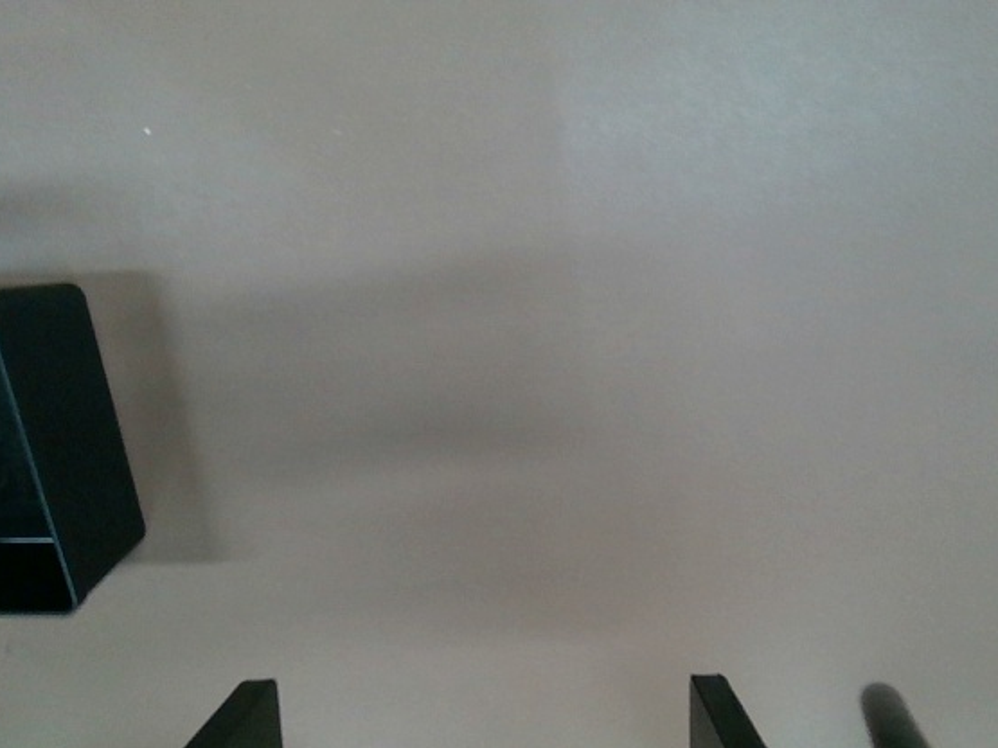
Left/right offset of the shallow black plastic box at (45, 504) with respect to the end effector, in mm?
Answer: left 318 millimetres
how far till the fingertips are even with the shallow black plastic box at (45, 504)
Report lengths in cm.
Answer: 30.9 centimetres
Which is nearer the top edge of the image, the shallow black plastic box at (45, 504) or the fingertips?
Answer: the shallow black plastic box at (45, 504)
